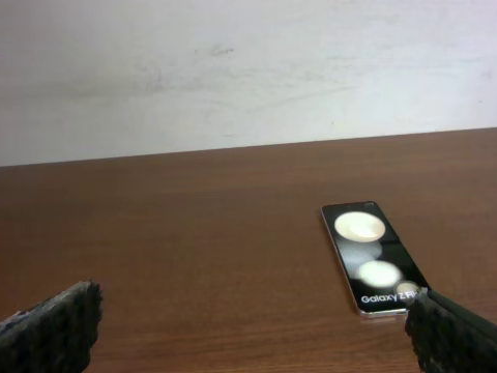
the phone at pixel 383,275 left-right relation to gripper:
right
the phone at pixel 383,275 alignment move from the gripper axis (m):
0.117 right, 0.145 down
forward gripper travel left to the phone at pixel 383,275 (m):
0.181
